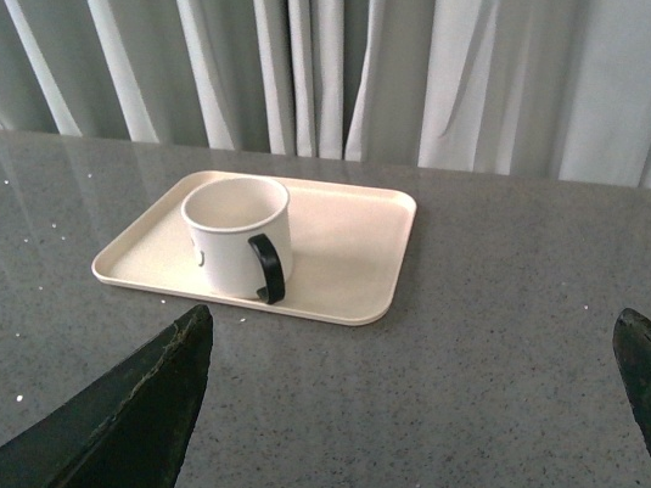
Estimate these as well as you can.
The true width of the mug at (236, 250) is 8.4 cm.
